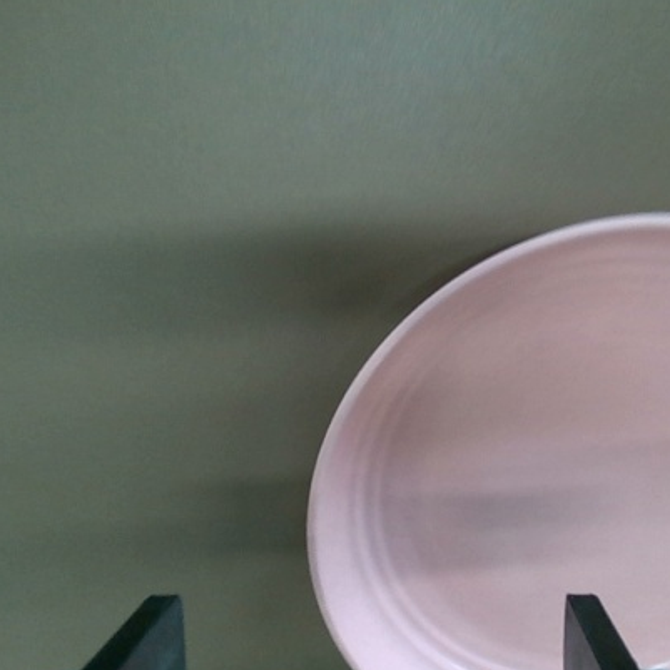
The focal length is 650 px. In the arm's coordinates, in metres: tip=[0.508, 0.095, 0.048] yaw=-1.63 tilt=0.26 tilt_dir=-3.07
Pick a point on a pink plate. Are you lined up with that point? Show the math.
Pink plate: at (665, 415)
Where the gripper would land: (379, 506)
Gap right in the picture ≈ 0.095 m
Gap up in the picture ≈ 0.026 m
Picture right, in the arm's axes = (cos(yaw), sin(yaw)) = (cos(-1.63), sin(-1.63)) = (-0.059, -0.998)
Picture up, in the arm's axes = (-sin(yaw), cos(yaw)) = (0.998, -0.059)
Move = gap right × picture right + gap up × picture up = 0.095 × (-0.059, -0.998) + 0.026 × (0.998, -0.059) = (0.020, -0.096) m
New position = tip + move = (0.508, 0.095) + (0.020, -0.096) = (0.528, -0.001) m
Distance to move = √(0.020² + (-0.096)²) = 0.098 m
Lined up (within 0.02 m)? 0.098 ≥ 0.02, so no
